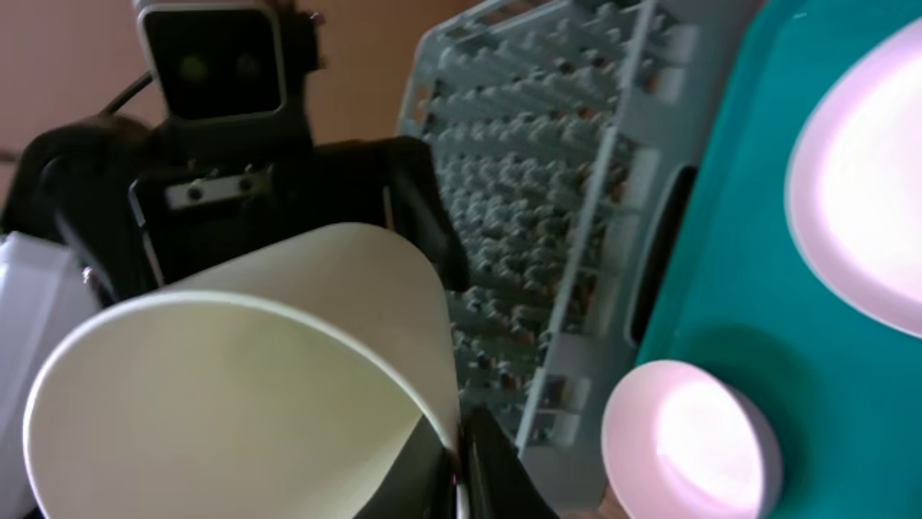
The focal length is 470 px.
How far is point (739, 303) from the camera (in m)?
0.337
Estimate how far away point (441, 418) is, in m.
0.077
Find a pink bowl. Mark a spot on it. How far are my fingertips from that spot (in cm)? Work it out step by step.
Where the fingertips would meet: pixel (455, 429), depth: about 9.5 cm
Pink bowl: pixel (689, 444), depth: about 34.8 cm
Ahead = object depth - fingertip depth = 34.8 - 9.5 = 25.3 cm
Right of the fingertips: about 17.5 cm
Down from the fingertips: about 10.6 cm
Straight-line distance = sqrt(ahead^2 + right^2 + down^2) = sqrt(25.3^2 + 17.5^2 + 10.6^2) = 32.5 cm
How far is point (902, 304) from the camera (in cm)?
25.3
